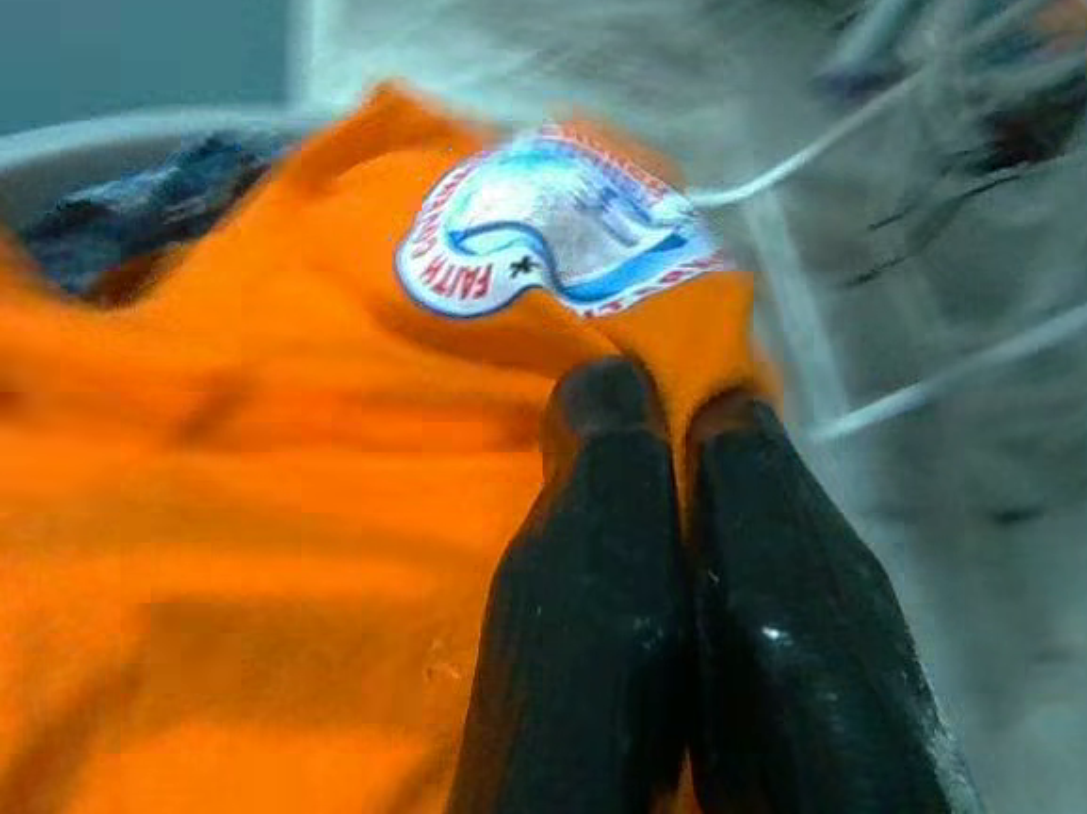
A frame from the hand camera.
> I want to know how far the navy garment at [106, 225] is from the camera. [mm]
221 mm
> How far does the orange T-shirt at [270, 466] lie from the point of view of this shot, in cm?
11.7 cm
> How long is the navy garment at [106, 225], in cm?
7.9 cm
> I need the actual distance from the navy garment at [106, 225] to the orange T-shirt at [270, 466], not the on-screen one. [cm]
15.1 cm
